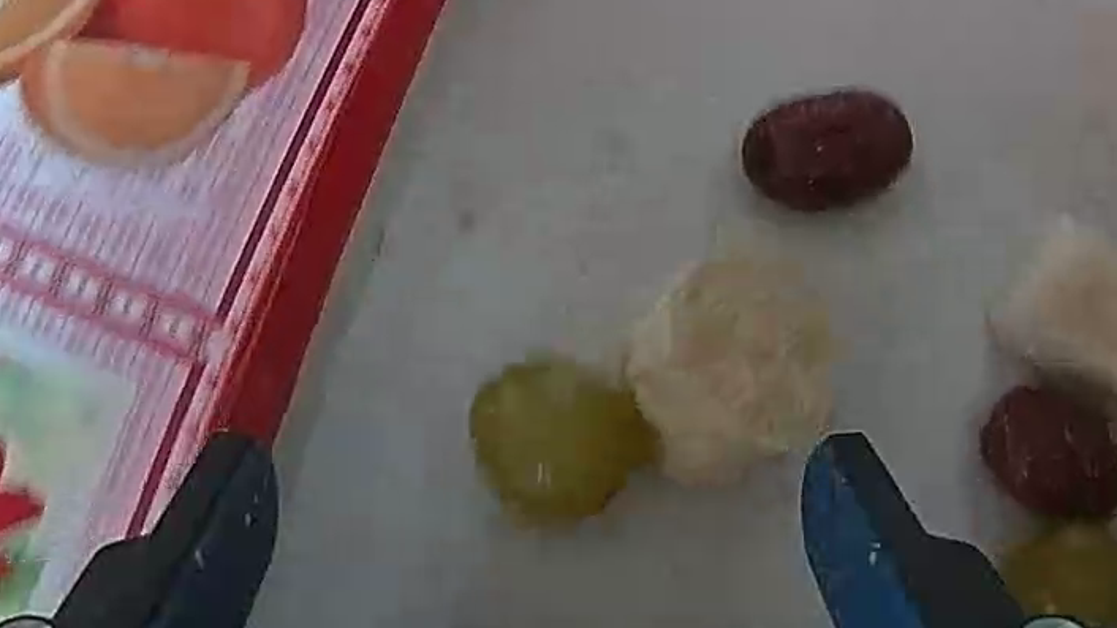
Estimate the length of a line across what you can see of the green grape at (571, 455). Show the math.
Actual span ≈ 2.6 cm
Endpoints: (505, 366), (609, 505)
Span in the image = √((609 - 505)² + (505 - 366)²) = 174 px
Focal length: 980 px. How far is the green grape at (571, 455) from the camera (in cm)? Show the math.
Depth = focal length × actual span / span in the image = 980 × 2.6 / 174 = 14.6 cm
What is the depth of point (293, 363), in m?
0.14
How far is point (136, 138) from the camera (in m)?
0.17
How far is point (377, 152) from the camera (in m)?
0.16
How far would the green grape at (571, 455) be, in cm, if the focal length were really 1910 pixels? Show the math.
Depth = focal length × actual span / span in the image = 1910 × 2.6 / 174 = 28.5 cm
